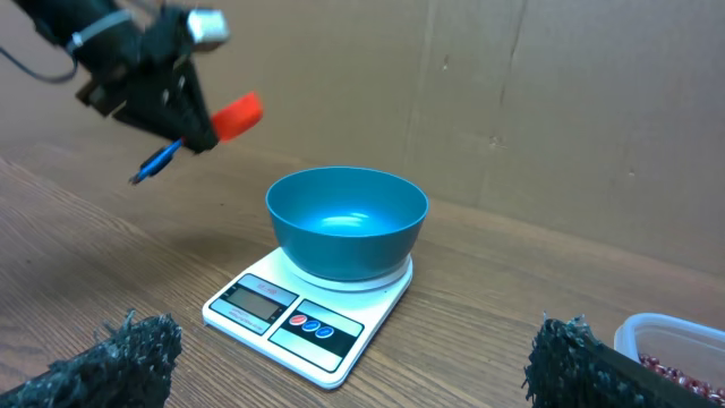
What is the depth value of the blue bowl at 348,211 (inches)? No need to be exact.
About 18in.
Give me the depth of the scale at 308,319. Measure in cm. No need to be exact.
About 33cm.
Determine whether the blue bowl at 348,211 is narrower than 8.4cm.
No.
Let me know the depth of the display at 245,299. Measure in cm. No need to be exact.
About 35cm.
